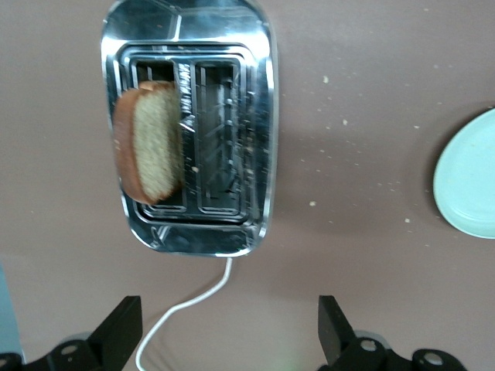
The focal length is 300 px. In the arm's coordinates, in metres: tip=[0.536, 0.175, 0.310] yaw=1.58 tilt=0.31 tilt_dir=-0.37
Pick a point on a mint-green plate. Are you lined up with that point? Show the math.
Mint-green plate: pixel (465, 173)
Spot straight below the gripper: (255, 201)
Offset right in the image ≈ 0.286 m
Offset up in the image ≈ -0.023 m (measured parallel to the ground, though from here the point appears above the landing spot)
Image right, in the arm's axes = (cos(yaw), sin(yaw)) = (cos(1.58), sin(1.58)) = (-0.009, 1.000)
Image up, in the arm's axes = (-sin(yaw), cos(yaw)) = (-1.000, -0.009)
Move = offset right × image right + offset up × image up = 0.286 × (-0.009, 1.000) + (-0.023) × (-1.000, -0.009) = (0.020, 0.286) m
New position = tip + move = (0.536, 0.175) + (0.020, 0.286) = (0.556, 0.461) m
Length of the move = √(0.020² + 0.286²) = 0.287 m
Lined up (within 0.02 m)? 0.287 ≥ 0.02, so no
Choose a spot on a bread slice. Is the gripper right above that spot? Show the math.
Bread slice: pixel (147, 114)
Spot straight below the gripper: (255, 201)
Offset right in the image ≈ -0.086 m
Offset up in the image ≈ 0.087 m
Image right, in the arm's axes = (cos(yaw), sin(yaw)) = (cos(1.58), sin(1.58)) = (-0.009, 1.000)
Image up, in the arm's axes = (-sin(yaw), cos(yaw)) = (-1.000, -0.009)
Move = offset right × image right + offset up × image up = -0.086 × (-0.009, 1.000) + 0.087 × (-1.000, -0.009) = (-0.086, -0.087) m
New position = tip + move = (0.536, 0.175) + (-0.086, -0.087) = (0.450, 0.088) m
Length of the move = √((-0.086)² + (-0.087)²) = 0.122 m
Lined up (within 0.02 m)? 0.122 ≥ 0.02, so no
